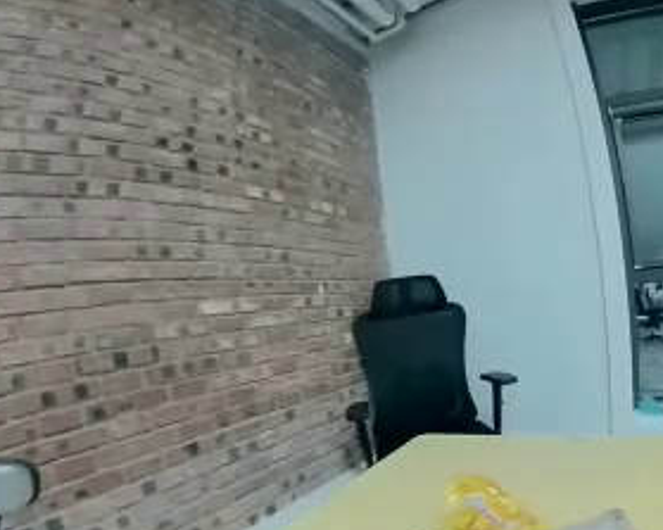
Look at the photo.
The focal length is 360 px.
the spot at (345, 276) depth (from camera) (m):
1.68
true distance the spot at (341, 70) to the spot at (179, 150) (m):
1.11
the spot at (274, 355) camera distance (m):
1.31
camera range to the spot at (436, 393) (m):
1.47
depth reading for the spot at (179, 150) (m):
1.23
3D distance between the spot at (324, 98) and the spot at (569, 43) (m):
1.17
distance camera to the spot at (324, 98) (m):
1.82
range the spot at (345, 276) to the spot at (436, 393) (m):
0.67
